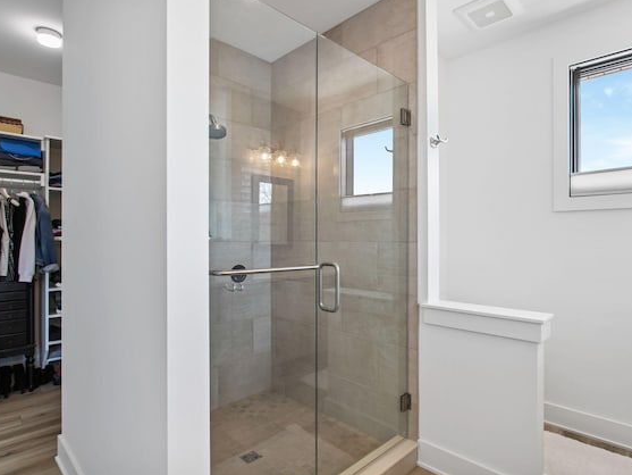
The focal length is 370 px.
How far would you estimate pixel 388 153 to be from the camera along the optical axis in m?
1.98

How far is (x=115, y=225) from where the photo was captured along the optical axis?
4.65 feet

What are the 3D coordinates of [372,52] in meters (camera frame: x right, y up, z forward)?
(0.34, 1.10, 2.22)

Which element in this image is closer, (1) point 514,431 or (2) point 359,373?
(1) point 514,431

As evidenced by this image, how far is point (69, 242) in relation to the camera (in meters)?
1.90

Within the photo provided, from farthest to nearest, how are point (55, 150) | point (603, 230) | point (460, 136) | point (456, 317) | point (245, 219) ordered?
point (55, 150), point (460, 136), point (603, 230), point (456, 317), point (245, 219)

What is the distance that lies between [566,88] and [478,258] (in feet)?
4.07

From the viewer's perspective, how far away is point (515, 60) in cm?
252

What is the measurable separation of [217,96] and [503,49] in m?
2.19

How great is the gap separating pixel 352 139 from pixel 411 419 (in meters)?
1.52

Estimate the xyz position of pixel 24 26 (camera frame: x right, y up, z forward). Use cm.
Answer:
(-194, 140, 258)

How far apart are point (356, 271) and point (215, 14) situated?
49.9 inches

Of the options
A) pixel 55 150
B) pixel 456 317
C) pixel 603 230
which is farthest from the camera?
pixel 55 150

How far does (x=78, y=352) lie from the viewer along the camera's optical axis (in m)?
1.77

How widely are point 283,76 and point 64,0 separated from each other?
1.24 m

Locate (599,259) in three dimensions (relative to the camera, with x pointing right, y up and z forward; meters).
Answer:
(1.71, -0.13, 2.19)

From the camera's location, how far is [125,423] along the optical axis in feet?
4.35

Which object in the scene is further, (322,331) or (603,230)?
(603,230)

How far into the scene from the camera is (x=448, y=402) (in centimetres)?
186

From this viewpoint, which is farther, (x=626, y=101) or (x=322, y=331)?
(x=626, y=101)

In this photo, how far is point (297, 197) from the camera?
68.3 inches

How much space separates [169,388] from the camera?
1075mm

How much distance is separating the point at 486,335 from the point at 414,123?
1.14m
